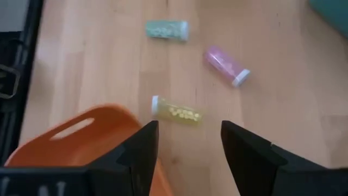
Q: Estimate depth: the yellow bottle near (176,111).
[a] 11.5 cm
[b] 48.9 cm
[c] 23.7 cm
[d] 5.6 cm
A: c
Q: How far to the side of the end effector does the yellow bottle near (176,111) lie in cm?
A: 0.6 cm left
